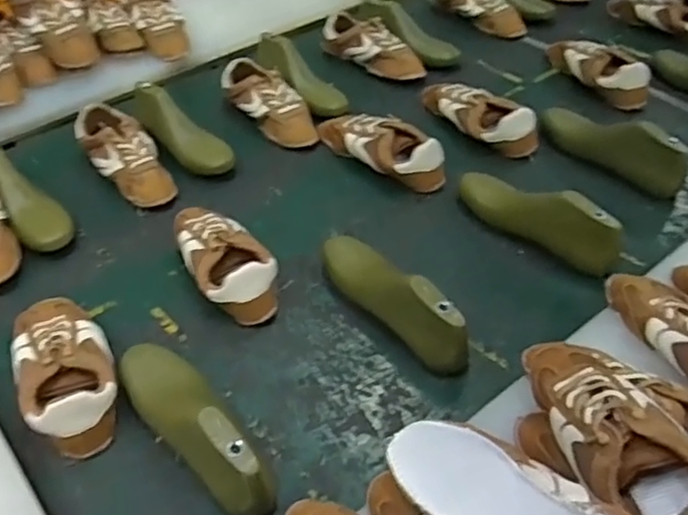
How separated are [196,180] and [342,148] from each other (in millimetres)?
237

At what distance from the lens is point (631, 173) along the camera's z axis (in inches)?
41.84

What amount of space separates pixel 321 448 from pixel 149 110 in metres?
0.639

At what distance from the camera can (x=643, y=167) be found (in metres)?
1.037

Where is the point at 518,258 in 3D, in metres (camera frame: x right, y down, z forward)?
(0.245, 0.001, 0.947)

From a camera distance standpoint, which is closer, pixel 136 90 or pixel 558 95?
pixel 136 90

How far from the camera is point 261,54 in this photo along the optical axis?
1.222m

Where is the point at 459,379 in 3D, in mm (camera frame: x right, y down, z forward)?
(132, 141, 767)

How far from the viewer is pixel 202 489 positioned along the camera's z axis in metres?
0.653

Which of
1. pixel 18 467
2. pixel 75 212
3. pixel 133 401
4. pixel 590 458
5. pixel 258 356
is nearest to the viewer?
pixel 590 458

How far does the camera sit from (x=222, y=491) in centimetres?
62.1

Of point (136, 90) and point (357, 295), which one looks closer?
point (357, 295)

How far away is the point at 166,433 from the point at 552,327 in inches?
21.81

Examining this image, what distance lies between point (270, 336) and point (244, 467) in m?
0.226

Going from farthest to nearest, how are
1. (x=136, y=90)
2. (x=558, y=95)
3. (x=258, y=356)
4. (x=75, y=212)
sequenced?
(x=558, y=95)
(x=136, y=90)
(x=75, y=212)
(x=258, y=356)

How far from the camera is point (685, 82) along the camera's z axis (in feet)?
4.190

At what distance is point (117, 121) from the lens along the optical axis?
101.5cm

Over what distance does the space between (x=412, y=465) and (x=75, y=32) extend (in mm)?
949

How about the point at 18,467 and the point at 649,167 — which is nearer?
the point at 18,467

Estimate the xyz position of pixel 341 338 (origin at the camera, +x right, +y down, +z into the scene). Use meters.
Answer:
(-0.004, 0.099, 0.803)

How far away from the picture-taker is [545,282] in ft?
3.064

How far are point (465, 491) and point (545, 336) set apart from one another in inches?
18.72

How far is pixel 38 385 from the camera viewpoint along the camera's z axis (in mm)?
683
